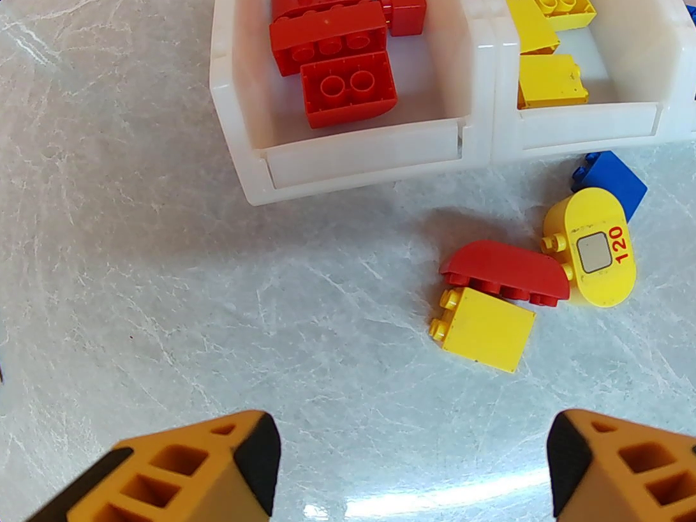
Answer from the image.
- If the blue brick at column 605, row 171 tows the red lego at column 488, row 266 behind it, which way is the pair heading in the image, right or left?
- right
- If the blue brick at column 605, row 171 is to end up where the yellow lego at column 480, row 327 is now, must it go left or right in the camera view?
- left
